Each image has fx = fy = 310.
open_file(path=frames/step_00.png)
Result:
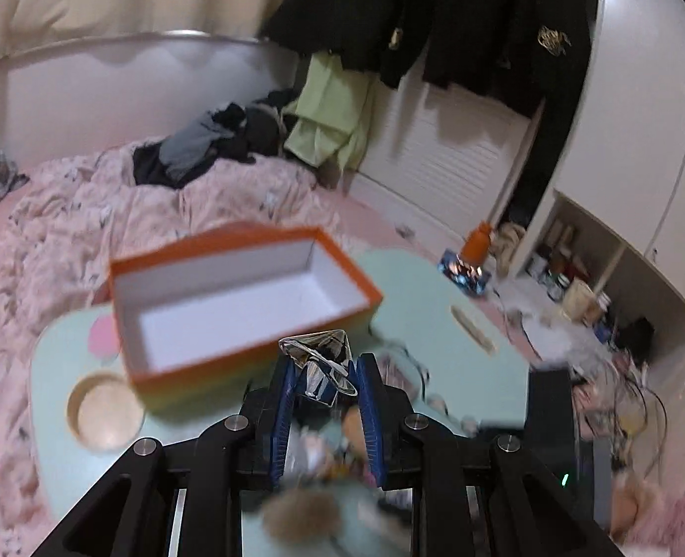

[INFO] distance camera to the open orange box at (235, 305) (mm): 311
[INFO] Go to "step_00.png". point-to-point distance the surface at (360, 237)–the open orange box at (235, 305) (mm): 688
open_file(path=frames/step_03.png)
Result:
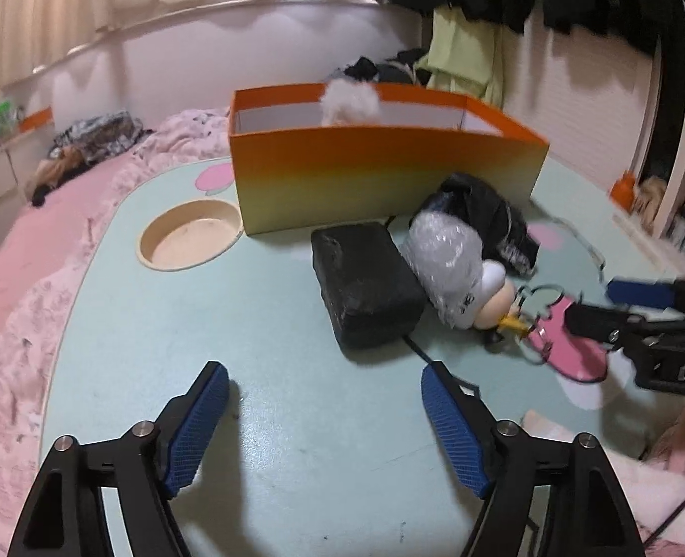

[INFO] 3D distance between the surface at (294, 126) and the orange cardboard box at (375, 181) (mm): 125
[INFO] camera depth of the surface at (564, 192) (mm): 283
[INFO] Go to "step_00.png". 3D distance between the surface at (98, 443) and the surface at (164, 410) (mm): 70
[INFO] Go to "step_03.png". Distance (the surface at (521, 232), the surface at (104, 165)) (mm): 1315
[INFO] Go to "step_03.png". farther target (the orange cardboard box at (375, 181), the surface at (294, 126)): surface at (294, 126)
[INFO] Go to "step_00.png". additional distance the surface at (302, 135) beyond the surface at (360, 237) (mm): 158
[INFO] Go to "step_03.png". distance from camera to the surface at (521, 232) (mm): 164
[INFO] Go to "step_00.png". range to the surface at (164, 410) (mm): 203
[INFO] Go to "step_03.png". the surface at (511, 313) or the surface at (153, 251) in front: surface at (511, 313)
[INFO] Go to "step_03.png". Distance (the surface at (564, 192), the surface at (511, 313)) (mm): 275
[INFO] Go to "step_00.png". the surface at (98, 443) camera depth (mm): 159
